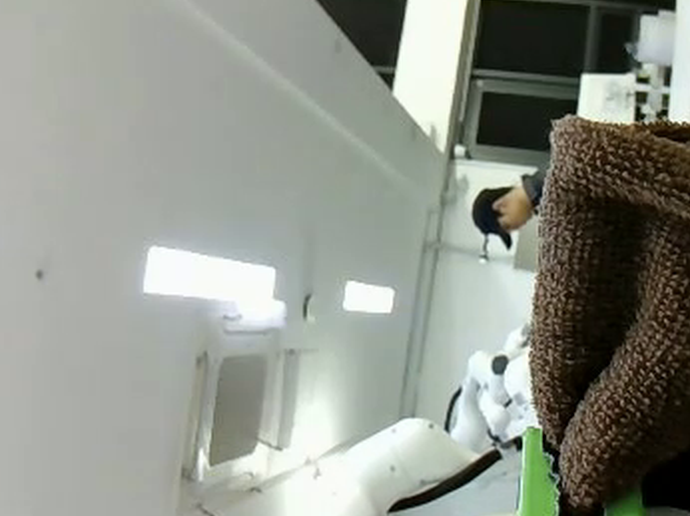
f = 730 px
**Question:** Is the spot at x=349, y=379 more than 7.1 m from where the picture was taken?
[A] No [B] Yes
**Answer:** A

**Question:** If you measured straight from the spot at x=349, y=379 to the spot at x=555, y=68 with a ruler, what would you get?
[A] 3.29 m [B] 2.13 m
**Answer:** A

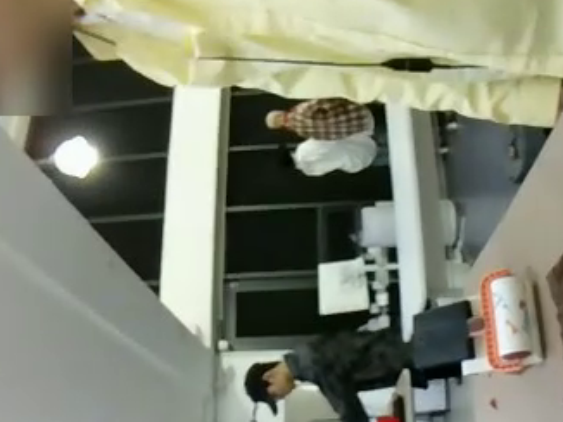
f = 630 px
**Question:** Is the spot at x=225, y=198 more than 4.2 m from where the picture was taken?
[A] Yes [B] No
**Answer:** A

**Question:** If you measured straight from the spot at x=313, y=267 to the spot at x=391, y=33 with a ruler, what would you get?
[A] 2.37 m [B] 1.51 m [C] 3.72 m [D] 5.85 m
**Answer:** D

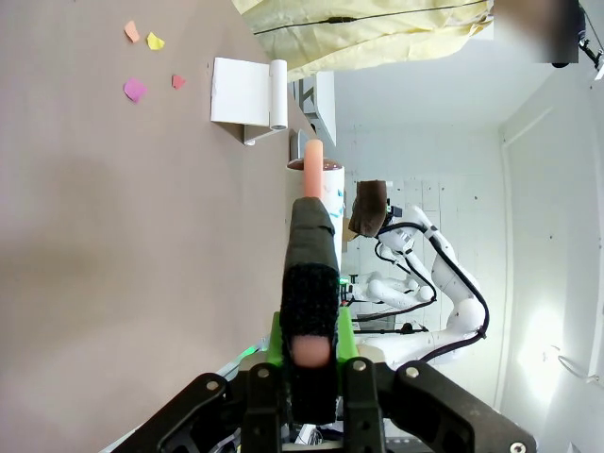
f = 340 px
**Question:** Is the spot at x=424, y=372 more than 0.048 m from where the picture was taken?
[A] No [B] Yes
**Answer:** B

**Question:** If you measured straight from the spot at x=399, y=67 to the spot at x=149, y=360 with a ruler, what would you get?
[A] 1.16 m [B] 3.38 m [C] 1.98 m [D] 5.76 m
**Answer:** B

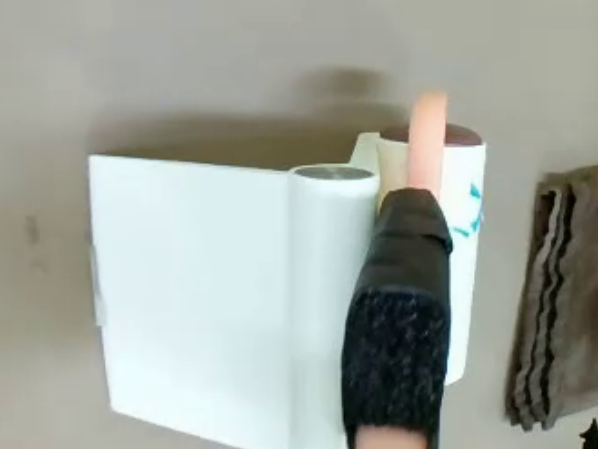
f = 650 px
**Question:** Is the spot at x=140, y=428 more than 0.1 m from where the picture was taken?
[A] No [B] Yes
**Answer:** B

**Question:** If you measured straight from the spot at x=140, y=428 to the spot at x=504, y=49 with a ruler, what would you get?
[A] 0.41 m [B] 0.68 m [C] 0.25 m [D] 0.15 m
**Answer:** C

